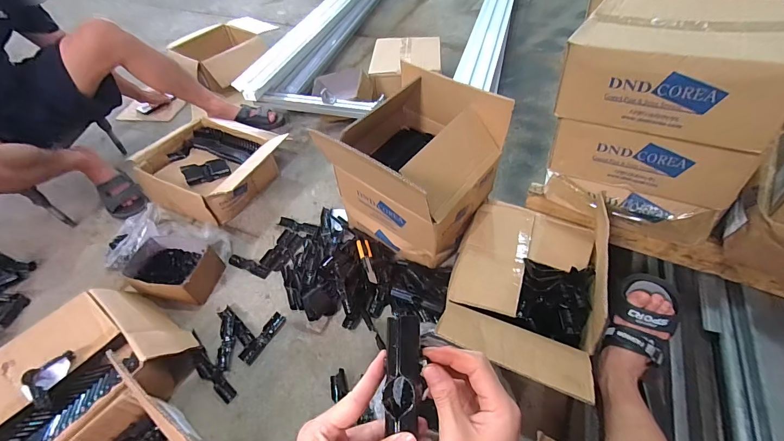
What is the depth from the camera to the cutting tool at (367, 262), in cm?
92.7
